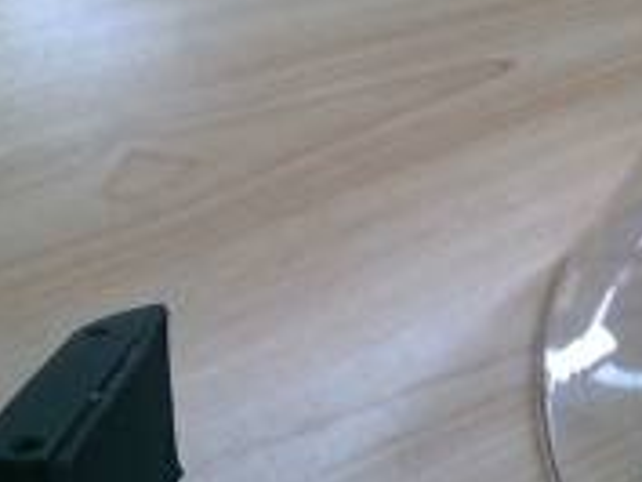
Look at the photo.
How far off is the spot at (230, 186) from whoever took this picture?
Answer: 16.9 centimetres
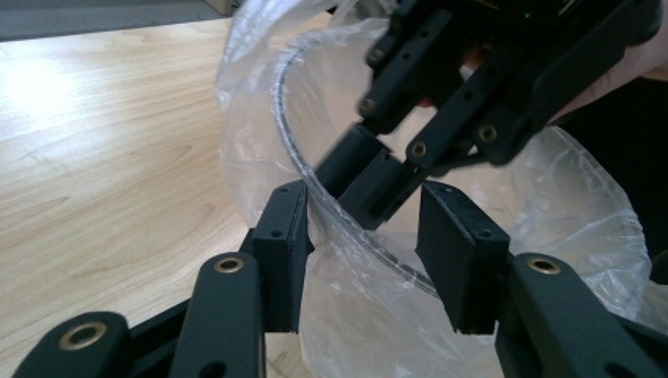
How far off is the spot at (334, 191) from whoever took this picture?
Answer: 13.7 centimetres
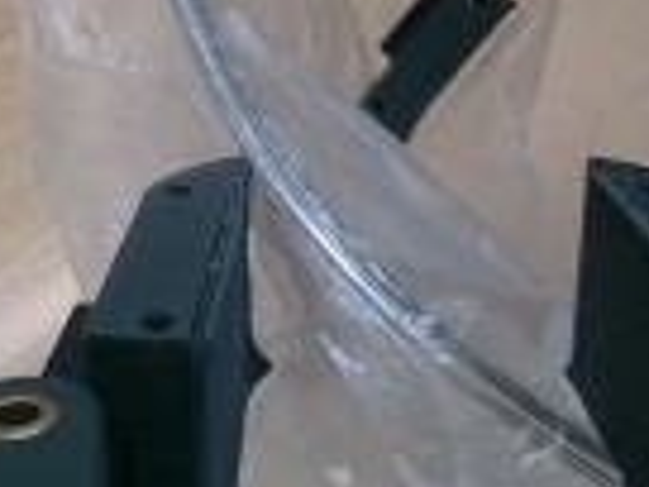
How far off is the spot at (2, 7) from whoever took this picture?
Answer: 32.4 centimetres
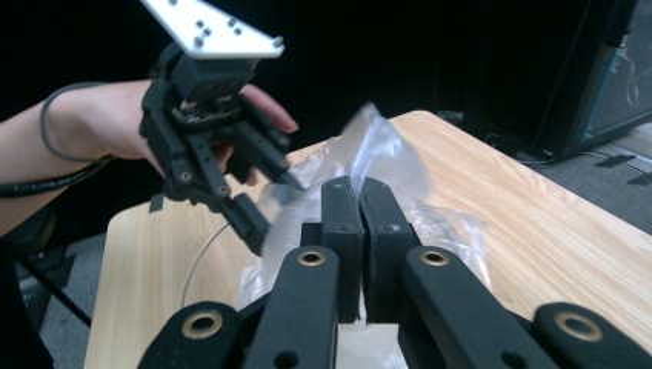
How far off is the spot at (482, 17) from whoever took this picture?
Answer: 125.2 centimetres
